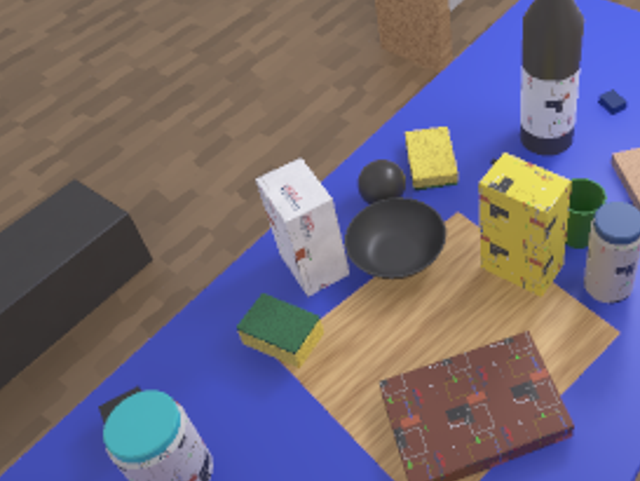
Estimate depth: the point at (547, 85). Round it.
Approximately 108 centimetres
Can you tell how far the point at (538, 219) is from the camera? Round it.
Approximately 91 centimetres
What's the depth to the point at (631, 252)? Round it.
Approximately 91 centimetres
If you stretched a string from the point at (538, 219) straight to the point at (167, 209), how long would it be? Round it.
Approximately 174 centimetres
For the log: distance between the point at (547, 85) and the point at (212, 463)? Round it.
Approximately 66 centimetres
